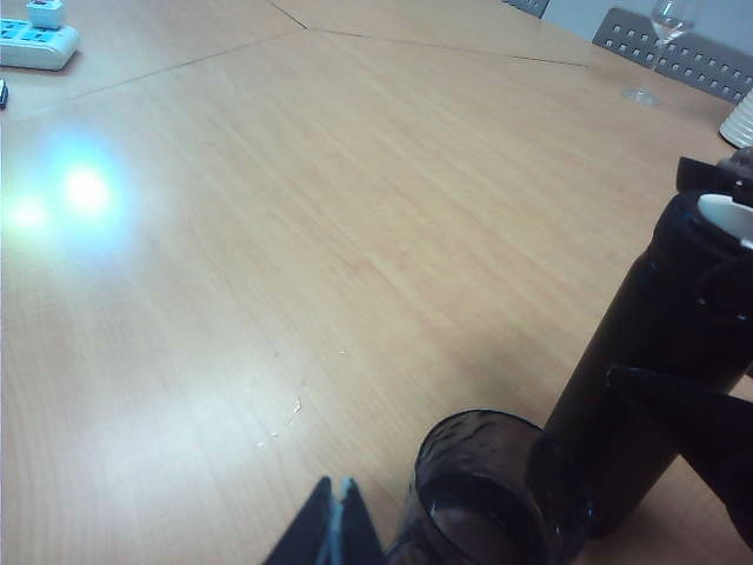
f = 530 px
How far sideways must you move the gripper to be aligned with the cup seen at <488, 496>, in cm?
It's 6.3 cm to the right.
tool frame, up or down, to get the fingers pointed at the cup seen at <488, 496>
The gripper should go down.
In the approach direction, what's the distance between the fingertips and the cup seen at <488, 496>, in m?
About 0.134 m along the axis.
